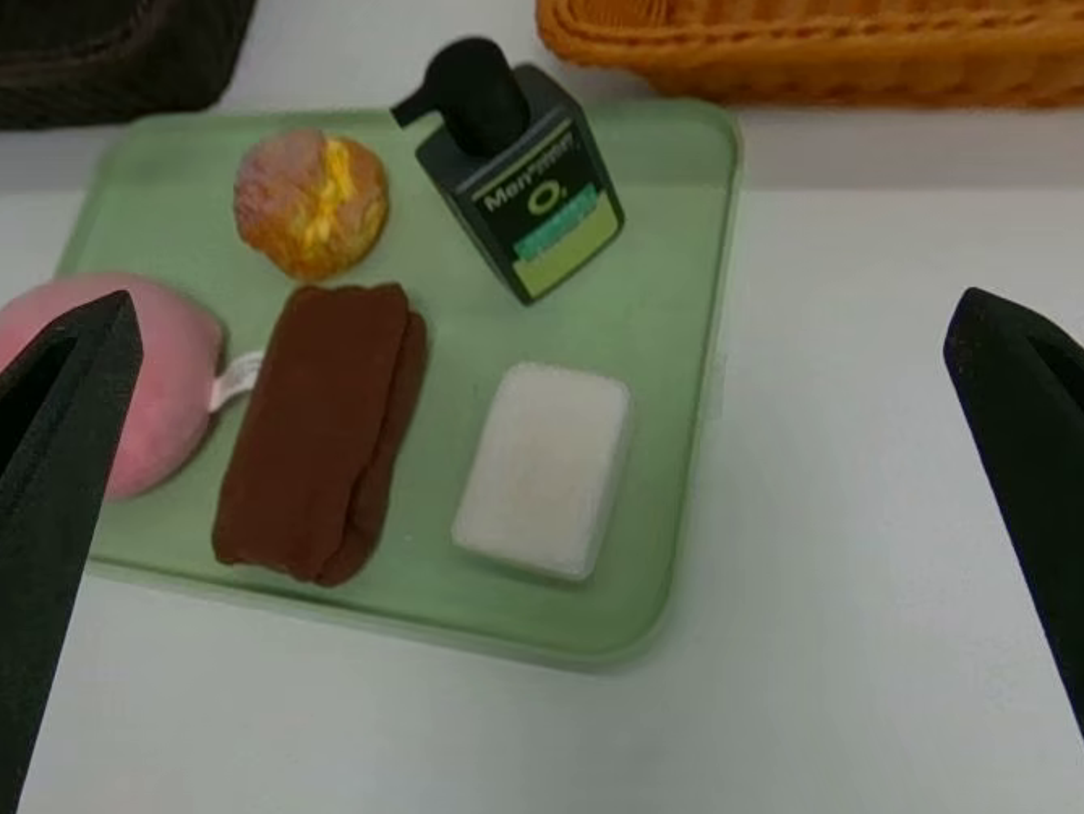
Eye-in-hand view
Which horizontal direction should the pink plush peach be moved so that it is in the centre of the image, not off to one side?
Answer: right
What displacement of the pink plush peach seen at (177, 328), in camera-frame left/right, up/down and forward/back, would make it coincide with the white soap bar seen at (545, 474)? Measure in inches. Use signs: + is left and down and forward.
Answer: [-6.8, +2.5, -3.4]
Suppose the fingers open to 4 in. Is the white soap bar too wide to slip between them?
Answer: No
